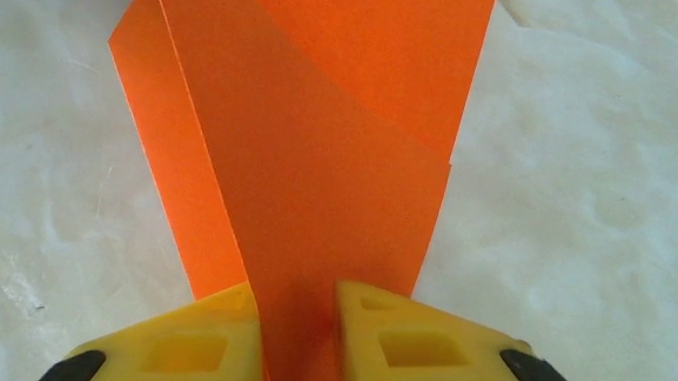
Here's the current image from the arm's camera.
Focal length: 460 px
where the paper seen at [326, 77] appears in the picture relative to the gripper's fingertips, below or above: above
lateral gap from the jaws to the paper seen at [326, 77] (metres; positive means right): 0.005
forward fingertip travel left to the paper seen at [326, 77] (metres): 0.025
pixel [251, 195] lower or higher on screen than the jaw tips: higher
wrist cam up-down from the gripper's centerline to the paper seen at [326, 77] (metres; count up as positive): 0.039
